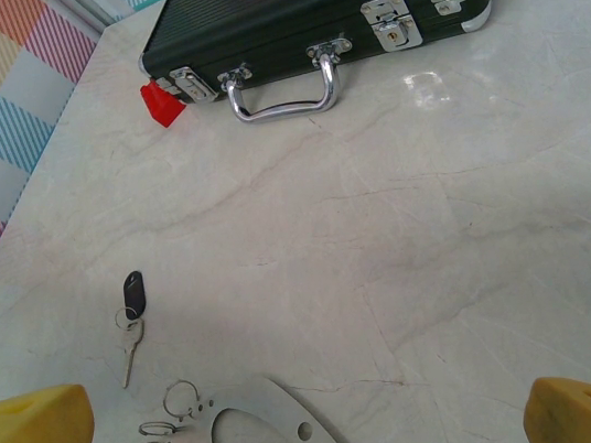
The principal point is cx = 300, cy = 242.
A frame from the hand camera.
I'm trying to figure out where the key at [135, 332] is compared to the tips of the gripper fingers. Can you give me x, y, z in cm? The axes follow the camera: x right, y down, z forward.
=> (-13.5, 3.7, 25.6)
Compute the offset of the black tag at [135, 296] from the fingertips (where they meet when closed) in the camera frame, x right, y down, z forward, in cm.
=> (-14.1, 1.1, 27.2)
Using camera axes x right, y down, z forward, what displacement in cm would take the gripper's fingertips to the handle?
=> (-1.0, -13.7, 23.9)
